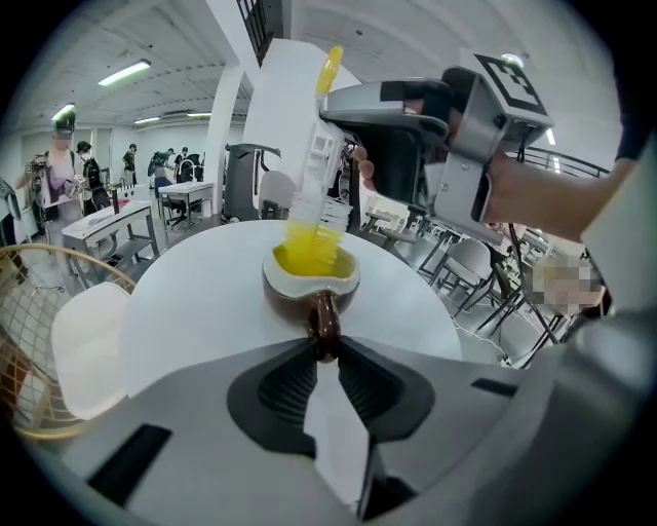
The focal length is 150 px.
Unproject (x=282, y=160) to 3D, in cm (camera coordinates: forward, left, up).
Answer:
(262.7, 89.1, 196.7)

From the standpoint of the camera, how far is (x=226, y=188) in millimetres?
1621

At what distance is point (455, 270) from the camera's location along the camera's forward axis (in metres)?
1.31

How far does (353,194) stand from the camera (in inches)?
35.02

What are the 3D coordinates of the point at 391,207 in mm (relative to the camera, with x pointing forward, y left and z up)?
(3200, -1403, 1224)

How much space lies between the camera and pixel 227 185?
160.7 centimetres

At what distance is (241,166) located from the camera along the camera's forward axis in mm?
1560

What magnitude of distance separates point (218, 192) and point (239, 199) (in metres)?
0.67

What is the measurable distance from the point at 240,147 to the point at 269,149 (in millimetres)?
357

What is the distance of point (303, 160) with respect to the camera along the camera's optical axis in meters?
2.69

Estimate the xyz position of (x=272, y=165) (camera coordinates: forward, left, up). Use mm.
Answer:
(1745, 725, 1241)

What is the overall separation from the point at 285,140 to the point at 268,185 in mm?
2383

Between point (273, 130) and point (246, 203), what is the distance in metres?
1.80

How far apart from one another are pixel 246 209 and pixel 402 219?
3312mm

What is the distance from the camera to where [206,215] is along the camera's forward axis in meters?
2.04

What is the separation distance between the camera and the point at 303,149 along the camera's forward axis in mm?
2579

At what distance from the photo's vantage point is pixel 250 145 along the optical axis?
4.879ft
